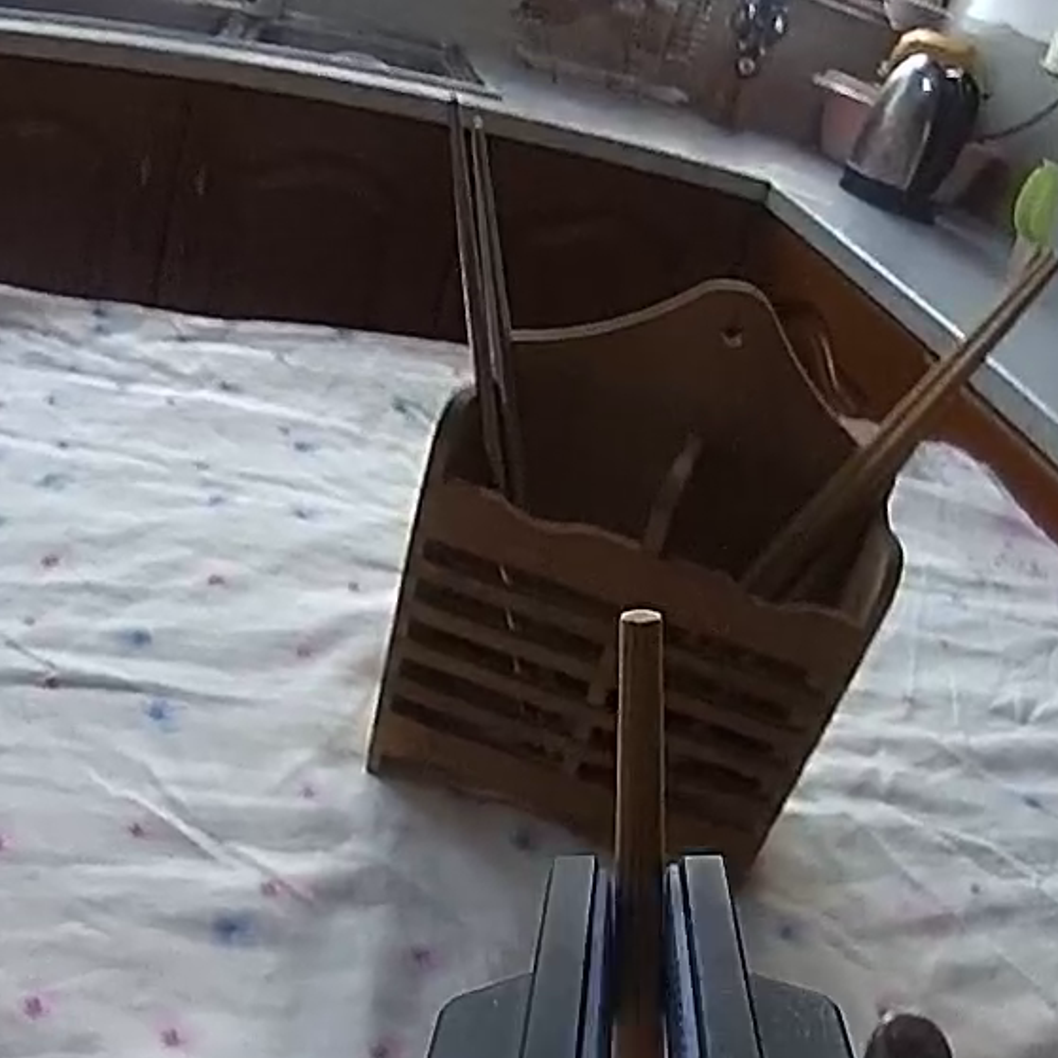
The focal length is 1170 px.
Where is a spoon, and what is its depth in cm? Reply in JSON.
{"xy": [909, 1055], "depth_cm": 34.7}
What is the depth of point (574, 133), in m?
1.324
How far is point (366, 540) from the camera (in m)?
0.519
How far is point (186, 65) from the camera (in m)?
1.140
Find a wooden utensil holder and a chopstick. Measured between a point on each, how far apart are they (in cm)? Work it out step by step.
Wooden utensil holder: at (500, 670), depth ≈ 37.7 cm
Chopstick: at (879, 457), depth ≈ 38.3 cm
Offset across the image ≈ 14.4 cm
Depth offset = 38.3 - 37.7 = 0.6 cm
Total distance = √(offset across the image² + depth offset²) = √(14.4² + 0.6²) = 14.4 cm
